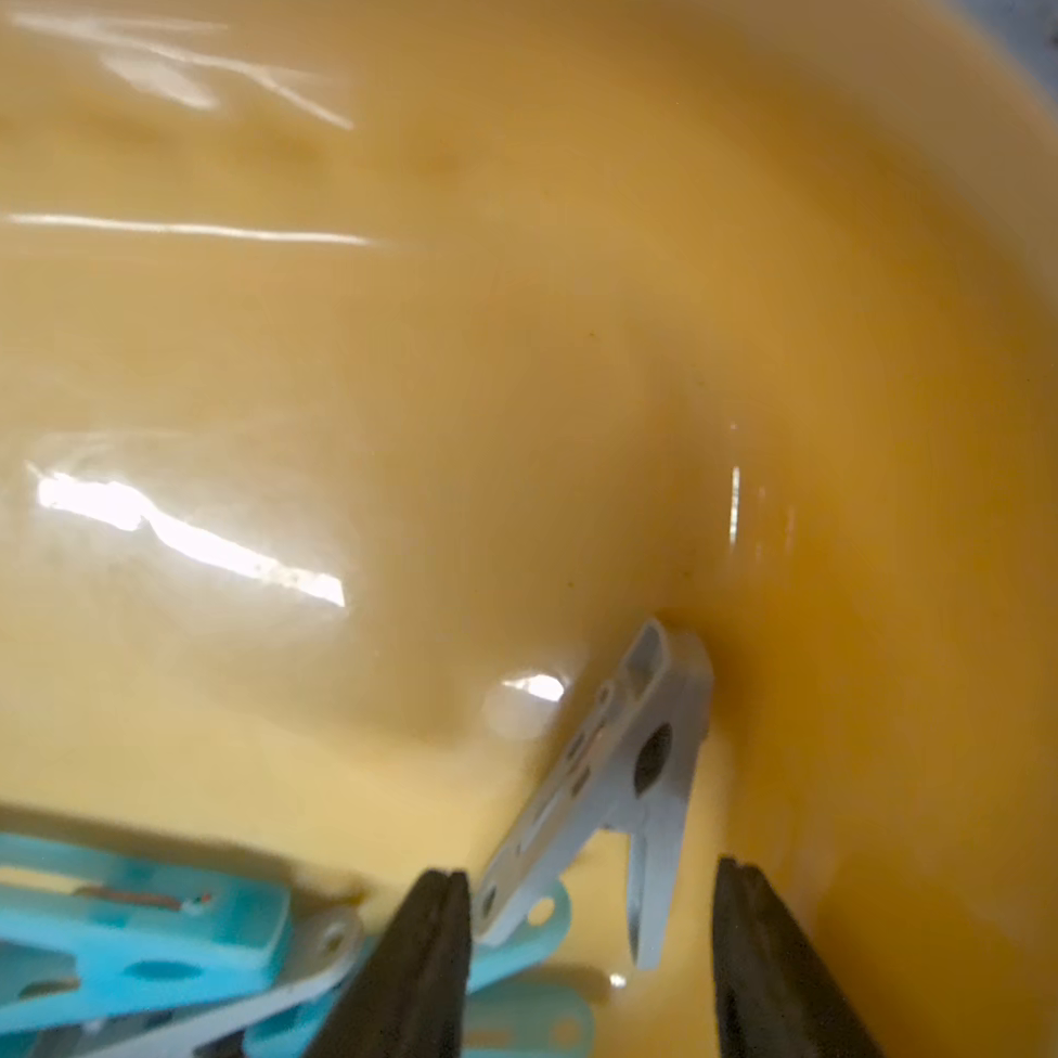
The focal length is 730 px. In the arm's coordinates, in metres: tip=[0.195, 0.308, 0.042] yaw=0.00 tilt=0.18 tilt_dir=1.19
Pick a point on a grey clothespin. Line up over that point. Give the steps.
Grey clothespin: pixel (620, 781)
Where the gripper would land: (593, 828)
Error right in the picture: about 0.004 m
Error up in the picture: about 0.008 m
Picture right, in the arm's axes = (cos(yaw), sin(yaw)) = (cos(0.00), sin(0.00)) = (1.000, 0.000)
Picture up, in the arm's axes = (-sin(yaw), cos(yaw)) = (0.000, 1.000)
Move = error right * picture right + error up * picture up = 0.004 * (1.000, 0.000) + 0.008 * (0.000, 1.000) = (0.004, 0.008) m
Target = tip + move = (0.195, 0.308) + (0.004, 0.008) = (0.199, 0.316) m
Distance to move = sqrt(0.004^2 + 0.008^2) = 0.009 m
Lined up before the move (within 0.02 m)? 0.009 < 0.02, so yes
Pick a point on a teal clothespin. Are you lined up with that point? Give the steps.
Teal clothespin: pixel (128, 934)
Where the gripper would land: (593, 828)
Error right in the picture: about -0.069 m
Error up in the picture: about -0.014 m
Picture right, in the arm's axes = (cos(yaw), sin(yaw)) = (cos(0.00), sin(0.00)) = (1.000, 0.000)
Picture up, in the arm's axes = (-sin(yaw), cos(yaw)) = (0.000, 1.000)
Move = error right * picture right + error up * picture up = -0.069 * (1.000, 0.000) + (-0.014) * (0.000, 1.000) = (-0.069, -0.014) m
Target = tip + move = (0.195, 0.308) + (-0.069, -0.014) = (0.126, 0.294) m
Distance to move = sqrt((-0.069)^2 + (-0.014)^2) = 0.070 m
Lined up (within 0.02 m)? 0.070 >= 0.02, so no
